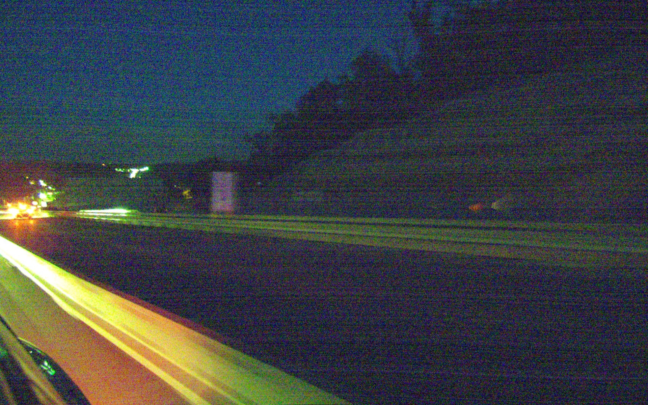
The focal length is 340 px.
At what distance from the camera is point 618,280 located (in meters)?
6.02

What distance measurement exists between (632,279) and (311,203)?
167ft

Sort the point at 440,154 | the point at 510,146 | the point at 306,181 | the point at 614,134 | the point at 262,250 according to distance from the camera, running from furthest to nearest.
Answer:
the point at 306,181 → the point at 440,154 → the point at 510,146 → the point at 614,134 → the point at 262,250

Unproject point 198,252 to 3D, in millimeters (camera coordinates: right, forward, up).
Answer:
(-3810, 10681, -1594)

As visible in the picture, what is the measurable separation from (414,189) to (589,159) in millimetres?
20333

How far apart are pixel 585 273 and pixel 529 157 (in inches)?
1583

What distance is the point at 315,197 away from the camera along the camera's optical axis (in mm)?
56098

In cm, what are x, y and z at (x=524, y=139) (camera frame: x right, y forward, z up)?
(2520, 4132, 734)

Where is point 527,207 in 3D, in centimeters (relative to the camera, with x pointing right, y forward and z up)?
(2271, 3667, -64)

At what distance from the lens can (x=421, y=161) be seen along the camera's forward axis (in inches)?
1952

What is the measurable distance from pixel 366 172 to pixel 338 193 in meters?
6.37

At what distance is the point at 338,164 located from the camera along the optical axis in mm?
59933

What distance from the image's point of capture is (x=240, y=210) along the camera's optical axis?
73268 mm

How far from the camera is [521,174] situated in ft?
135

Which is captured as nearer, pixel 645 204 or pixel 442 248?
pixel 442 248

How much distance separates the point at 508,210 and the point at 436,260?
1385 inches

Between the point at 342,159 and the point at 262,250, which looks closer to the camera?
the point at 262,250

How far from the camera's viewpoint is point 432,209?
44000 millimetres

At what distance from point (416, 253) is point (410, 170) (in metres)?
42.8

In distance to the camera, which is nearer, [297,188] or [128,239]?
[128,239]

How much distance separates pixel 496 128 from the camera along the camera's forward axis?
43516 millimetres

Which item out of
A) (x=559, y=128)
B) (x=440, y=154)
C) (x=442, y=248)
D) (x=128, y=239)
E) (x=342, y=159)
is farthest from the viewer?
(x=342, y=159)

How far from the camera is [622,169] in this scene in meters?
35.2
